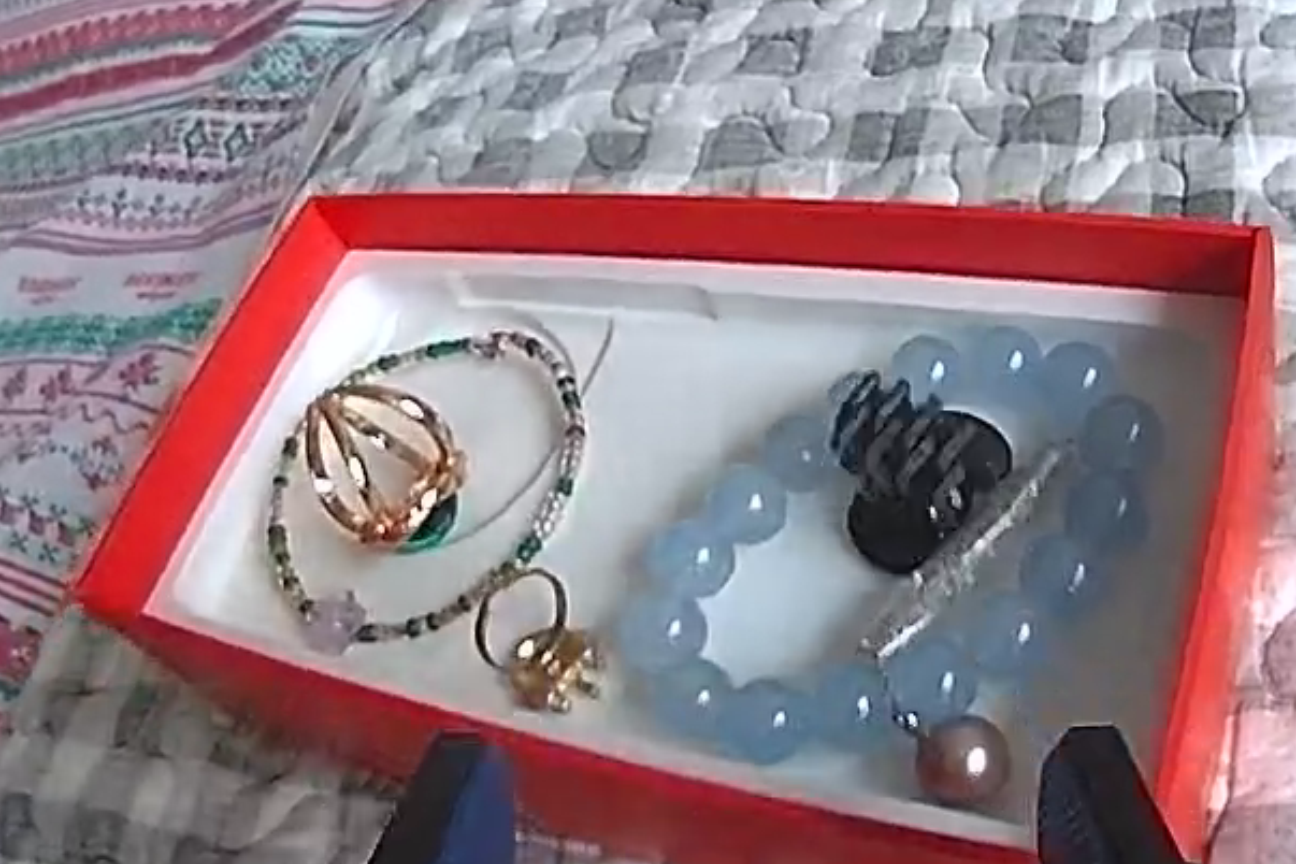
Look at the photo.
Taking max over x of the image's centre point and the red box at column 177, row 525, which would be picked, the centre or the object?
The centre.
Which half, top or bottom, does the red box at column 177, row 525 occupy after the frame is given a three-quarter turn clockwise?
Bottom.
